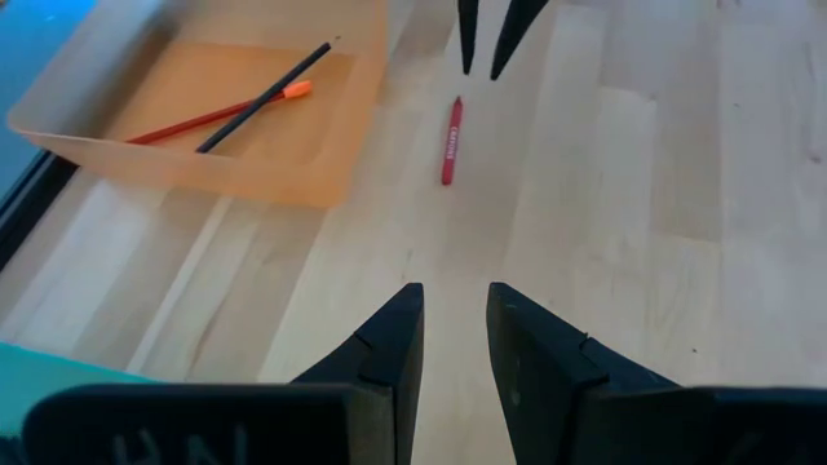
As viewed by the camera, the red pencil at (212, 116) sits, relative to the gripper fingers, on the left.
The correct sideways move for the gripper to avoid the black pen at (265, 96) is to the right.
